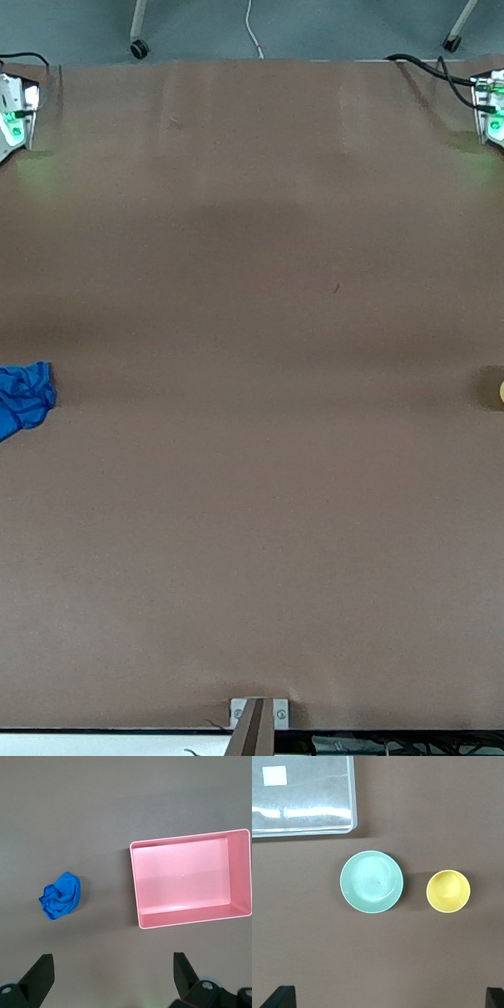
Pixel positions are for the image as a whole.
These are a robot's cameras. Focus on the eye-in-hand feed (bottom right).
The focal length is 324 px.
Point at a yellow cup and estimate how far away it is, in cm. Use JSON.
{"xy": [449, 891], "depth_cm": 63.2}
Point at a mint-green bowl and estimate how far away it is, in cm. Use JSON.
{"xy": [372, 883], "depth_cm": 65.0}
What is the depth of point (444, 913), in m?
0.661
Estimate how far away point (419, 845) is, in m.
0.641
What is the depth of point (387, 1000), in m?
0.689
